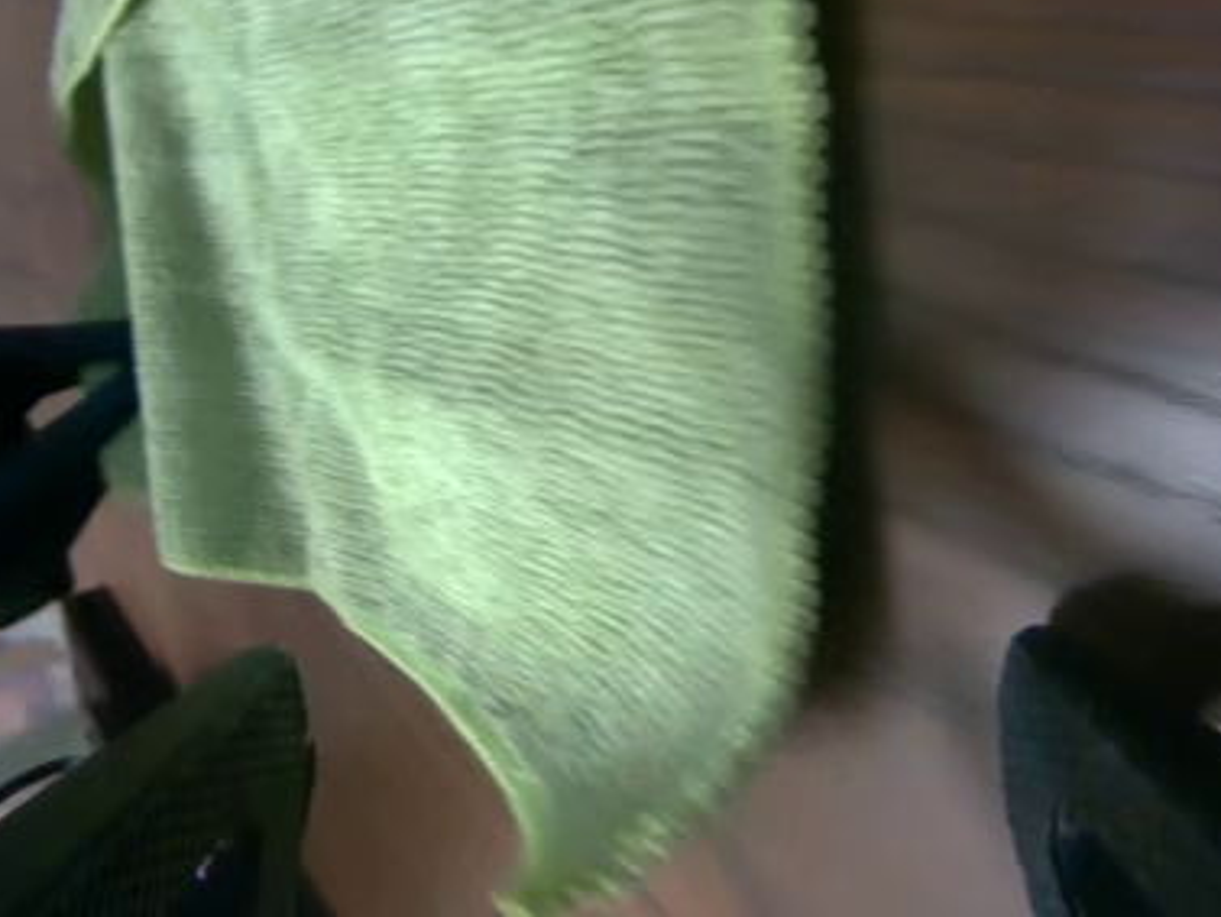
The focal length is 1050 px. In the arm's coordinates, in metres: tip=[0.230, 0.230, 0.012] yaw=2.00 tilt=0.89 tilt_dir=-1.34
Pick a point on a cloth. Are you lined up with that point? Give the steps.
Cloth: at (442, 79)
Where the gripper would land if it went straight down: (847, 610)
Error right in the image ≈ -0.076 m
Error up in the image ≈ 0.052 m
Image right, in the arm's axes = (cos(yaw), sin(yaw)) = (cos(2.00), sin(2.00)) = (-0.416, 0.909)
Image up, in the arm's axes = (-sin(yaw), cos(yaw)) = (-0.909, -0.416)
Move = error right × image right + error up × image up = -0.076 × (-0.416, 0.909) + 0.052 × (-0.909, -0.416) = (-0.016, -0.091) m
Goal = tip + move = (0.230, 0.230) + (-0.016, -0.091) = (0.214, 0.139) m
Length of the move = √((-0.016)² + (-0.091)²) = 0.092 m
Lined up (within 0.02 m)? 0.092 ≥ 0.02, so no
